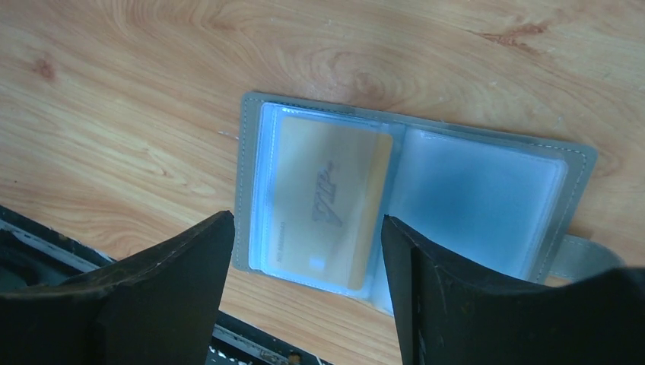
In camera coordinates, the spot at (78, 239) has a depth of 23.5cm.
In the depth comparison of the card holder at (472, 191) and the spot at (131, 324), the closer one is the spot at (131, 324).
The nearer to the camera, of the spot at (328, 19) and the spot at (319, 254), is the spot at (328, 19).
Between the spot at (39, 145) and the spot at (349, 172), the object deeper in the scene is the spot at (39, 145).
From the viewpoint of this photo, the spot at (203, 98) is 17.8cm away.
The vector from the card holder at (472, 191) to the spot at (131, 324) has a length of 12.6cm.
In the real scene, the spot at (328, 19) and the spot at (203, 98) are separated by 7.9cm, point to point.
